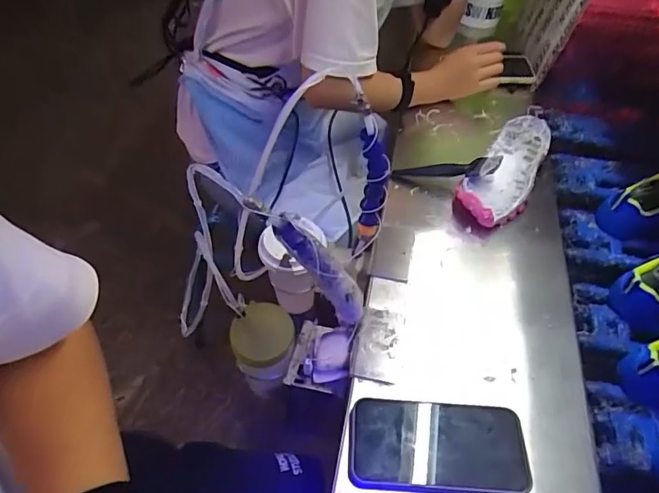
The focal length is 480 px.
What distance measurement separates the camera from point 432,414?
471 mm

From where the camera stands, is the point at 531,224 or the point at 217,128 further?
the point at 217,128

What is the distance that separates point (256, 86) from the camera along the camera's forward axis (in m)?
0.840

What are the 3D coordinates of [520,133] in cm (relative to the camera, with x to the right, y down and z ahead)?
(31.0, -18.4, 78.0)

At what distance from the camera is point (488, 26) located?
1.096 metres

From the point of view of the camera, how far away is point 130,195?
5.952ft

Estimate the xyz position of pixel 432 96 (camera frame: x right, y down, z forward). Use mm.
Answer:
(182, -265, 851)

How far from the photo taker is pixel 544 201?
697 millimetres

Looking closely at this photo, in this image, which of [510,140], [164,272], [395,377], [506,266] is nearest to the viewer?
[395,377]

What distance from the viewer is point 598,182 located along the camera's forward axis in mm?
806

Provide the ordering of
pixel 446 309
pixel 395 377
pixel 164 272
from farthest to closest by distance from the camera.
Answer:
pixel 164 272, pixel 446 309, pixel 395 377

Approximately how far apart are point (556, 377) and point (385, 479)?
224 millimetres

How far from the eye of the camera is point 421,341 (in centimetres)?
53.7

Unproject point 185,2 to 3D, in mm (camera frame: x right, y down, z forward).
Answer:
(-304, -514, 1015)

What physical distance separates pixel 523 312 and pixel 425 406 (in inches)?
7.53

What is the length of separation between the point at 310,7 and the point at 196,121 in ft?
1.101

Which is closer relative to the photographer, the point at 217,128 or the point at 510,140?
the point at 510,140

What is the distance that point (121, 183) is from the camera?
1.812 m

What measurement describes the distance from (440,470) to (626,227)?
0.475 m

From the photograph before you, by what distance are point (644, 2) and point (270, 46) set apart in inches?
48.86

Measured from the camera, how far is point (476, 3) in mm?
1038

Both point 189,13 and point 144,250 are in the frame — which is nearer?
point 189,13

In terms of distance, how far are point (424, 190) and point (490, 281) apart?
0.174 m
